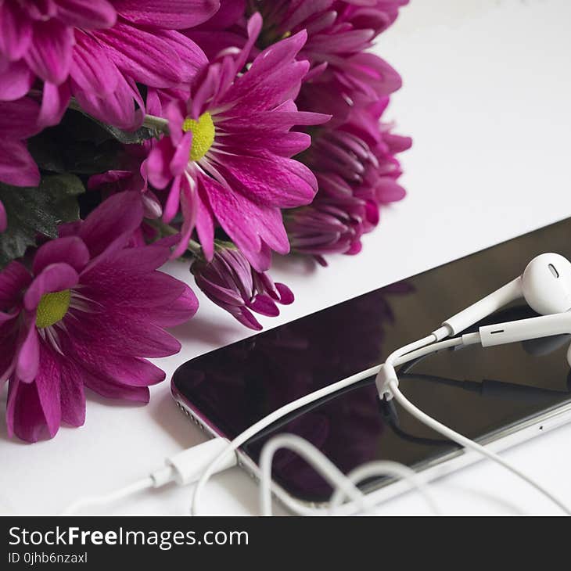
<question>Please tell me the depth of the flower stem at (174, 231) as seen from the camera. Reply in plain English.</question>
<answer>Roughly 44.2 centimeters from the viewpoint.</answer>
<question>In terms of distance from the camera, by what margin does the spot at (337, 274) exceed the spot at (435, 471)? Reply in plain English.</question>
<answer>Roughly 9.0 centimeters.</answer>
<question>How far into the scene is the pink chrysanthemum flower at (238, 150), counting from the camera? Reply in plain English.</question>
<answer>The pink chrysanthemum flower at (238, 150) sits about 41.1 centimeters away.</answer>
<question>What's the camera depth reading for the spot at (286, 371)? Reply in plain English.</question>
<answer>Close to 44.1 centimeters.</answer>
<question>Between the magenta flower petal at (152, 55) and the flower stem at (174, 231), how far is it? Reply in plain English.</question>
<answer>I'd say 6.6 centimeters.</answer>
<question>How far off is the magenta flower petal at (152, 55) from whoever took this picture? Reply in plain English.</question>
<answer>It's roughly 39.0 centimeters from the lens.</answer>
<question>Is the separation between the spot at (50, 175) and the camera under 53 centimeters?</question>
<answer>yes</answer>
